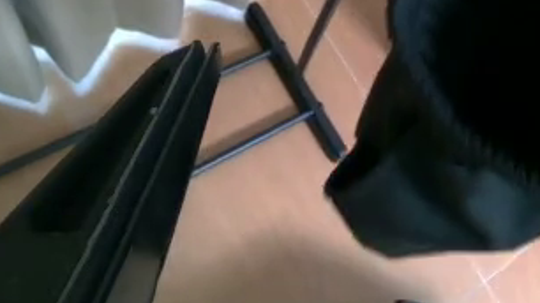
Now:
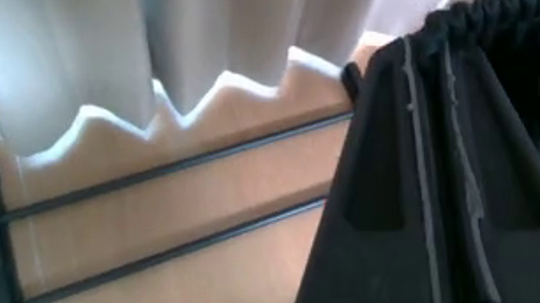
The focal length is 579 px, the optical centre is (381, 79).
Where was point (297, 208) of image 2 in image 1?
[221, 156]
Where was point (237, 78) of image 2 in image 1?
[131, 34]
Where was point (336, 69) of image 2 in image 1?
[238, 12]
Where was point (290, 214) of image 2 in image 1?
[216, 162]
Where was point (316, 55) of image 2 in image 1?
[215, 0]
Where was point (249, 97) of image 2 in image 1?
[148, 52]
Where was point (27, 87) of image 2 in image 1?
out of view
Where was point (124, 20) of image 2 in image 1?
out of view
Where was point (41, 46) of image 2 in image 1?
out of view
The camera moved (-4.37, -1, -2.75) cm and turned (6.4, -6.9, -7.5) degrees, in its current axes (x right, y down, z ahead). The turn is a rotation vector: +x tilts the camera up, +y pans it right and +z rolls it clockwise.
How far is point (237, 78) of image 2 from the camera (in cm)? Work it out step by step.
In image 1: (131, 34)
Lens distortion: small
Corrected for the turn = (131, 34) rotated by (-6.4, 6.9, 7.5) degrees = (214, 73)
Shift in x = 214 − 237 = -23 px
Pixels from centre = 214 − 381 = -167 px
Depth = (focal length × move right − pixels from centre × move ahead) ÷ shift = (579 × (-4.37) − (-167) × (-2.75)) ÷ (-23) = (-2530.23 − 459.25) ÷ (-23) = -2989.48 ÷ (-23) = 130.0 cm
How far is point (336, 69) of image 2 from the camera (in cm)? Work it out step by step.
In image 1: (238, 12)
Lens distortion: small
Corrected for the turn = (238, 12) rotated by (-6.4, 6.9, 7.5) degrees = (316, 65)
Shift in x = 316 − 336 = -20 px
Pixels from centre = 316 − 381 = -65 px
Depth = (focal length × move right − pixels from centre × move ahead) ÷ shift = (579 × (-4.37) − (-65) × (-2.75)) ÷ (-20) = (-2530.23 − 178.75) ÷ (-20) = -2708.98 ÷ (-20) = 135.4 cm
